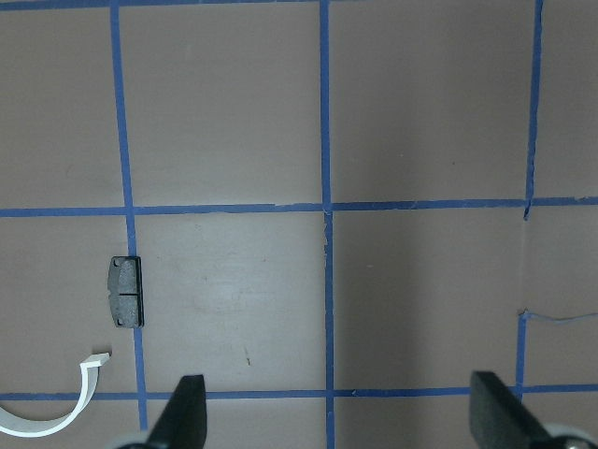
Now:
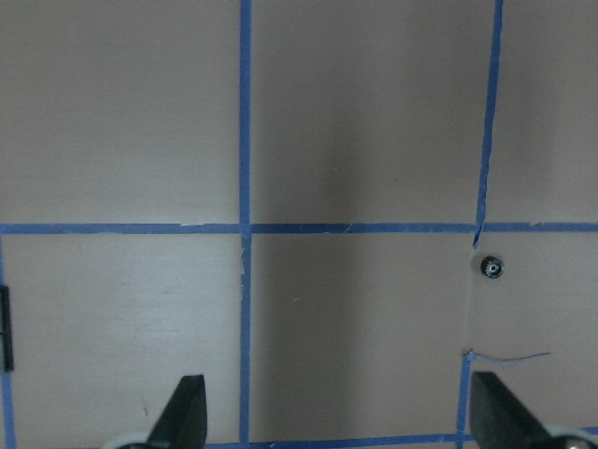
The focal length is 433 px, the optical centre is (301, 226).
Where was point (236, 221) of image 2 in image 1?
[320, 201]
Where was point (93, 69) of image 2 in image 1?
[208, 83]
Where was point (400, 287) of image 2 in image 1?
[460, 255]
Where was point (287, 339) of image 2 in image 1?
[363, 300]
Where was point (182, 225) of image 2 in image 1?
[276, 205]
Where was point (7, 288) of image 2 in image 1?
[139, 258]
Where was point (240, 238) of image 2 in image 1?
[323, 215]
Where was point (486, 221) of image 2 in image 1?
[534, 196]
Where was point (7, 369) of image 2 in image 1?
[139, 324]
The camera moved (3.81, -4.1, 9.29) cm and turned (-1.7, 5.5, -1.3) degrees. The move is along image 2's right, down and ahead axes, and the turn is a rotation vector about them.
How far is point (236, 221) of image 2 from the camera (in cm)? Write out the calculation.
In image 1: (320, 201)
Lens distortion: small
Corrected for the turn = (320, 201) rotated by (1.7, -5.5, 1.3) degrees = (279, 188)
Shift in x = 279 - 236 = 43 px
Pixels from centre = 279 - 301 = -22 px
Depth = (focal length · move right - pixels from centre · move ahead) / shift = (433 · 3.81 - (-22) · 9.29) / 43 = (1649.73 - (-204.38)) / 43 = 1854.11 / 43 = 43.1 cm
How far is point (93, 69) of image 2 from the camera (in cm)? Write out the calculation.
In image 1: (208, 83)
Lens distortion: small
Corrected for the turn = (208, 83) rotated by (1.7, -5.5, 1.3) degrees = (166, 62)
Shift in x = 166 - 93 = 73 px
Pixels from centre = 166 - 301 = -135 px
Depth = (focal length · move right - pixels from centre · move ahead) / shift = (433 · 3.81 - (-135) · 9.29) / 73 = (1649.73 - (-1254.15)) / 73 = 2903.88 / 73 = 39.8 cm
